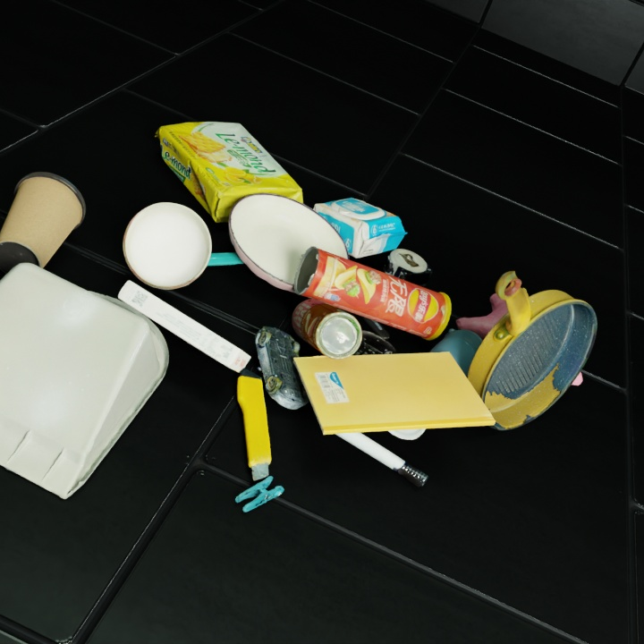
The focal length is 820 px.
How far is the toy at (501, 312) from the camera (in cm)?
119.2
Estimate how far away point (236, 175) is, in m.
1.285
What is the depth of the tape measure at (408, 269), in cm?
129.5
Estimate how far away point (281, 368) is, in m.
0.986
